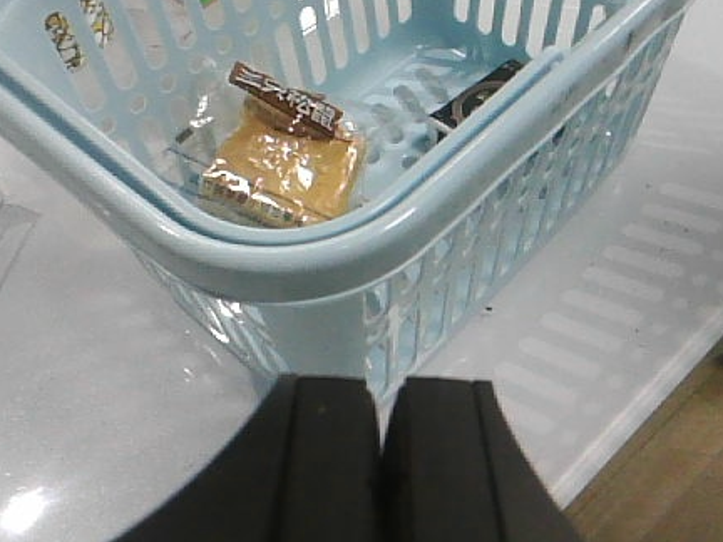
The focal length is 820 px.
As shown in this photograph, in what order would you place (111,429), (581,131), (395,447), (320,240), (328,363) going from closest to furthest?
(395,447) → (320,240) → (328,363) → (581,131) → (111,429)

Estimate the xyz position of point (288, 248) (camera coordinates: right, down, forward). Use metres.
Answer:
(-0.021, -0.006, 0.233)

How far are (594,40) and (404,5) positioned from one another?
0.29 metres

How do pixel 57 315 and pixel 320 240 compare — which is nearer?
pixel 320 240

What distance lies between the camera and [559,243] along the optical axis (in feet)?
1.48

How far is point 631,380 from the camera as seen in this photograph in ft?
1.32

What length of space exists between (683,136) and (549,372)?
183 mm

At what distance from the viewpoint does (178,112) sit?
445 mm

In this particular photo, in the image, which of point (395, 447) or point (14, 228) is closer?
point (395, 447)

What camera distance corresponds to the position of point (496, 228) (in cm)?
37.6

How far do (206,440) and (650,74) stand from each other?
0.930ft

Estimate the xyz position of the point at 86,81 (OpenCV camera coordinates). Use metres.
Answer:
(-0.128, -0.089, 0.386)

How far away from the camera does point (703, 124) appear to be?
1.612 ft

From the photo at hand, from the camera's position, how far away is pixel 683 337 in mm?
412

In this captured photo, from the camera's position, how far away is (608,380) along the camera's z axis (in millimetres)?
402

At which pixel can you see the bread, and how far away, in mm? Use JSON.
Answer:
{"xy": [280, 163], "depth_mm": 428}

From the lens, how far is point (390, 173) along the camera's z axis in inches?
19.08

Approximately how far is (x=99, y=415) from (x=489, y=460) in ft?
1.18
